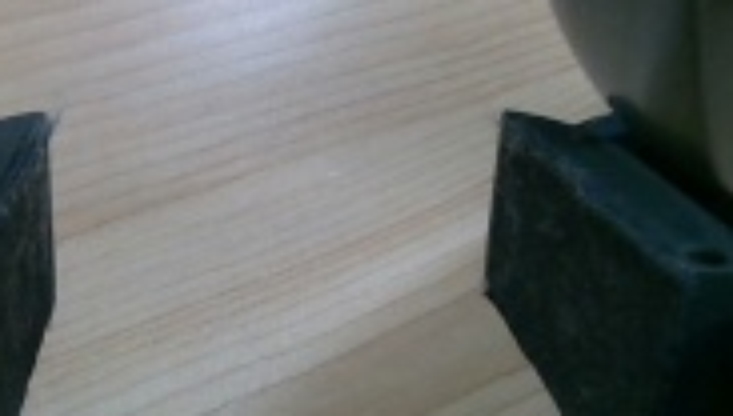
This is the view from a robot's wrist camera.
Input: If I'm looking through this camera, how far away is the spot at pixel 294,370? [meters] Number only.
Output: 0.175
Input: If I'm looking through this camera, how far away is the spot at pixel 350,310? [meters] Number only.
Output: 0.187
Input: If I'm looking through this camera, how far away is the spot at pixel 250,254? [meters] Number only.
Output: 0.190
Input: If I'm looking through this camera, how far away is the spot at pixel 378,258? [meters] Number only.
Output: 0.198
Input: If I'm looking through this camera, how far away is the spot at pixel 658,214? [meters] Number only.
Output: 0.086
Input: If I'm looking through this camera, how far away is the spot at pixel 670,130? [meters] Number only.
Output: 0.125
